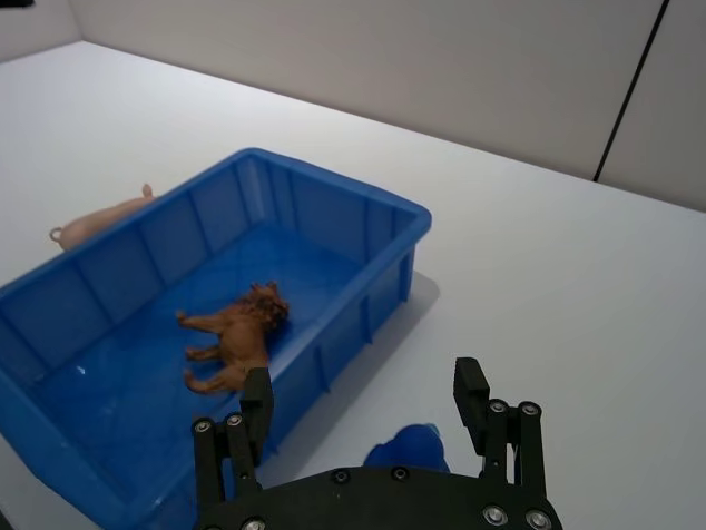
Q: If I'm looking through this camera, how far away is the box located at 331,182, in millimeters?
A: Around 333 millimetres
Q: What's the depth of the spot at pixel 596,19 in this frame, in millimeters?
A: Around 380 millimetres
Q: Now find how far the spot at pixel 596,19 is from the box located at 331,182. Report lengths in millimeters.
A: Around 278 millimetres
Q: Estimate how far from the lens the spot at pixel 376,74 is. Report lengths in millimeters.
A: Around 538 millimetres
